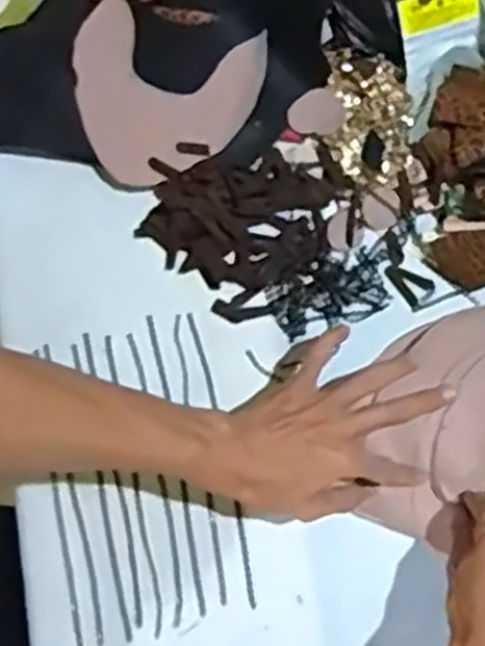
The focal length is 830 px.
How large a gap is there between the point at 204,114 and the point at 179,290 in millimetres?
158

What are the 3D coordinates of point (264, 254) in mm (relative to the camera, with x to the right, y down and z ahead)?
(20, -60, 715)

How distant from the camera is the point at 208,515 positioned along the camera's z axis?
684 mm

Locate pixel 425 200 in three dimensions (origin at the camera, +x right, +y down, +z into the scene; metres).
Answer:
(0.158, -0.106, 0.704)

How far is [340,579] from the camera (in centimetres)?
66.5

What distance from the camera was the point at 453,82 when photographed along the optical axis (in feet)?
2.22

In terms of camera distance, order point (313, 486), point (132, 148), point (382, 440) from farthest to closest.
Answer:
point (132, 148)
point (382, 440)
point (313, 486)

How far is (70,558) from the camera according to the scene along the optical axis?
2.234 ft

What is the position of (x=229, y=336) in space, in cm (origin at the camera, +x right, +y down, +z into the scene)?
(-1.1, 1.1, 71.2)

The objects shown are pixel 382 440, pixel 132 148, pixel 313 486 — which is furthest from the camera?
pixel 132 148

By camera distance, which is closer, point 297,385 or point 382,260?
point 297,385

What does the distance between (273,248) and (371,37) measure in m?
0.20

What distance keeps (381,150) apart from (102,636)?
0.45 meters

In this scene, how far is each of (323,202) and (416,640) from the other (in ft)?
1.19

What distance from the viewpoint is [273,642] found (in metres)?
0.66

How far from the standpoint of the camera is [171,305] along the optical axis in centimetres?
71.9

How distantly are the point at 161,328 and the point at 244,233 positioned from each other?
107 mm

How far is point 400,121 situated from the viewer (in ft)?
2.30

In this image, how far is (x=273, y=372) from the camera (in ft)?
2.29

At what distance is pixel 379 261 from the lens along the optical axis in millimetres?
715

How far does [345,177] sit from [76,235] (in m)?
0.24

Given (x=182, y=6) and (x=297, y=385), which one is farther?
(x=182, y=6)

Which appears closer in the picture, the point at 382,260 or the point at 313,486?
the point at 313,486
